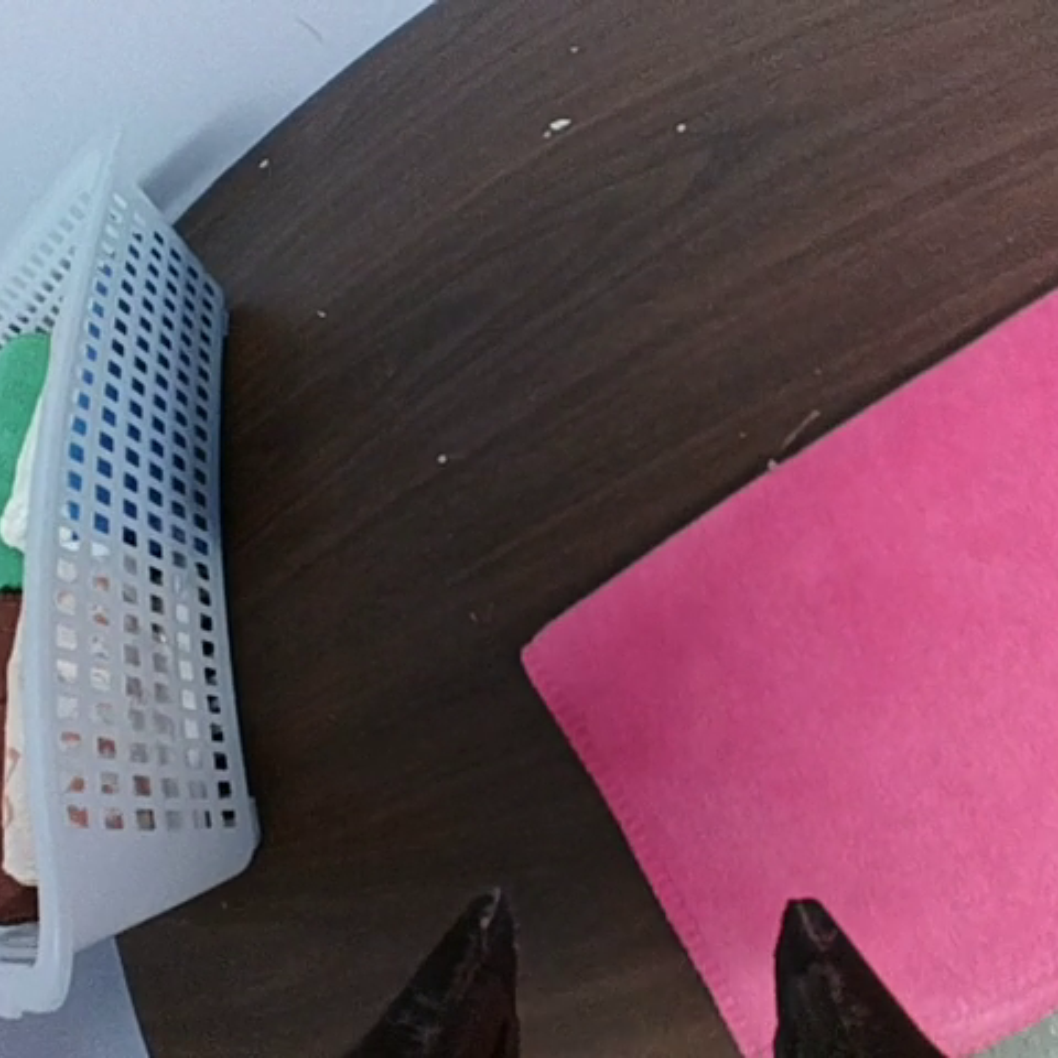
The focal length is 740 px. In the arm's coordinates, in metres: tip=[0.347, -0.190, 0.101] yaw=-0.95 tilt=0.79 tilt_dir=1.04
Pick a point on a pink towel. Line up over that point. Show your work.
Pink towel: at (973, 684)
Spot straight below the gripper: (776, 859)
Gap right in the image ~ 0.049 m
Gap up in the image ~ 0.040 m
Image right, in the arm's axes = (cos(yaw), sin(yaw)) = (cos(-0.95), sin(-0.95)) = (0.582, -0.813)
Image up, in the arm's axes = (-sin(yaw), cos(yaw)) = (0.813, 0.582)
Move = gap right * image right + gap up * image up = 0.049 * (0.582, -0.813) + 0.040 * (0.813, 0.582) = (0.061, -0.017) m
Goal = tip + move = (0.347, -0.190) + (0.061, -0.017) = (0.408, -0.207) m
Distance to move = sqrt(0.061**2 + (-0.017)**2) = 0.063 m
Lined up before moving (within 0.02 m)? 0.063 >= 0.02, so no
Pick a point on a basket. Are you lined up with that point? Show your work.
Basket: at (144, 810)
Spot straight below the gripper: (776, 859)
Gap right in the image ~ -0.175 m
Gap up in the image ~ 0.000 m
Image right, in the arm's axes = (cos(yaw), sin(yaw)) = (cos(-0.95), sin(-0.95)) = (0.582, -0.813)
Image up, in the arm's axes = (-sin(yaw), cos(yaw)) = (0.813, 0.582)
Move = gap right * image right + gap up * image up = -0.175 * (0.582, -0.813) + 0.000 * (0.813, 0.582) = (-0.102, 0.142) m
Goal = tip + move = (0.347, -0.190) + (-0.102, 0.142) = (0.245, -0.048) m
Distance to move = sqrt((-0.102)**2 + 0.142**2) = 0.175 m
Lined up (within 0.02 m)? 0.175 >= 0.02, so no
